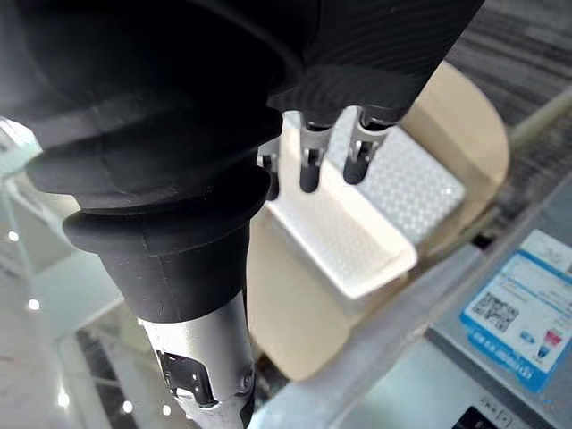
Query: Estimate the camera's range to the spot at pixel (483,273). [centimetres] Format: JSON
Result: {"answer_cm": 22.2}
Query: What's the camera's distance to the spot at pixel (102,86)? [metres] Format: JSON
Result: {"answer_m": 0.037}
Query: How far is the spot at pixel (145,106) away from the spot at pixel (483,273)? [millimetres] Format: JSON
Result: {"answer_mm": 267}
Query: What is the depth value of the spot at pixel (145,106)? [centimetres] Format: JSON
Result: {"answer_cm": 4.1}
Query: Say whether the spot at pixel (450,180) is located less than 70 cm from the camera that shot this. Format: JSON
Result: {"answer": true}
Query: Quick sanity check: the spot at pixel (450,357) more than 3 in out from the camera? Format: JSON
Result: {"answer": true}
